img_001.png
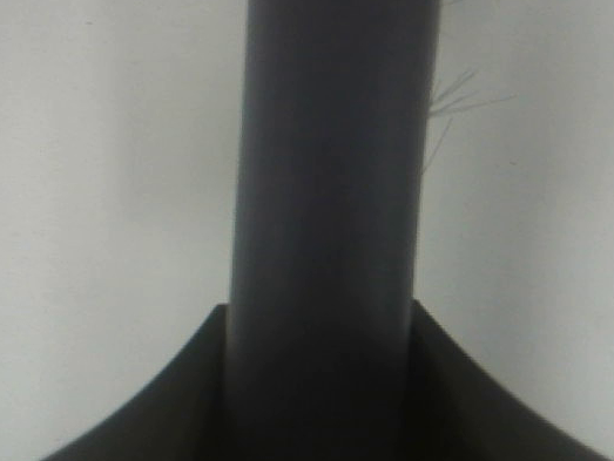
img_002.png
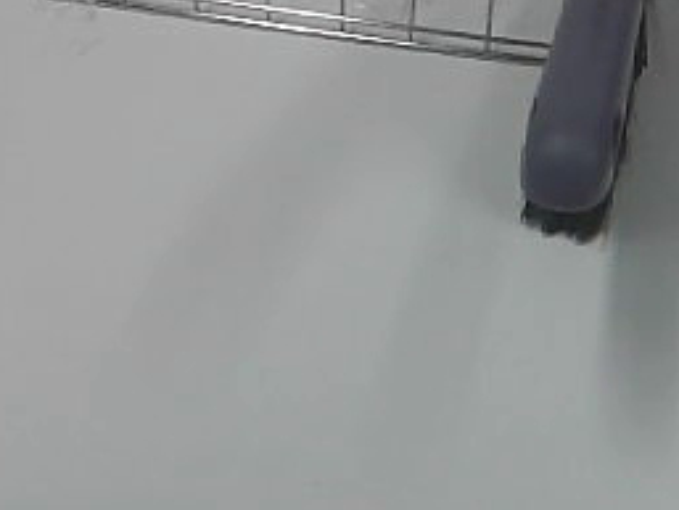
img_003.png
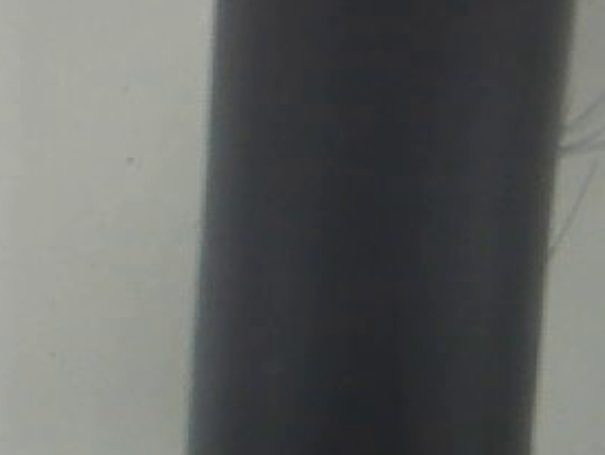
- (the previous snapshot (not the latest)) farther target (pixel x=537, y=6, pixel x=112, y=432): pixel x=537, y=6
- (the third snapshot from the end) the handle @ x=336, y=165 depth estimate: 8.3 cm
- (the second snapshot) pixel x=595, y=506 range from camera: 44.2 cm
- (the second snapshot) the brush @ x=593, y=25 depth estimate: 46.8 cm
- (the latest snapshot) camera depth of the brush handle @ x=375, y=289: 9.1 cm
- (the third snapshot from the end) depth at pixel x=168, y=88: 18.0 cm
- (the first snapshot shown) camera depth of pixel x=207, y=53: 17.9 cm
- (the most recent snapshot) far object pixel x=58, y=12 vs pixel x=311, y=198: pixel x=58, y=12
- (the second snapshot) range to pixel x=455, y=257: 53.8 cm
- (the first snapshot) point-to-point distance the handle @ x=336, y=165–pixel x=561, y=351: 19.2 cm
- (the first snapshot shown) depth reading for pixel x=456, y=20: 19.1 cm
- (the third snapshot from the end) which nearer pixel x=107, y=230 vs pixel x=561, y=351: pixel x=107, y=230
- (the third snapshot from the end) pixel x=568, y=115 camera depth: 20.9 cm
